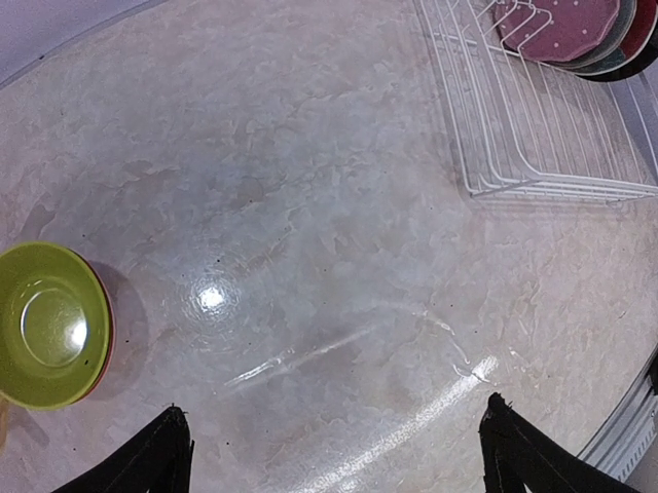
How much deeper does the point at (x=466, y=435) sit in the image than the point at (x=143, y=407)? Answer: Approx. 0.043 m.
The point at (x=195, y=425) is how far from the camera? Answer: Approx. 0.255 m.
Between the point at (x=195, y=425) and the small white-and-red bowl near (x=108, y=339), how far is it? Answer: Approx. 0.108 m.
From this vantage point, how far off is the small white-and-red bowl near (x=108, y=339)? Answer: Approx. 0.197 m.
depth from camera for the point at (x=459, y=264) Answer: Approx. 0.324 m.
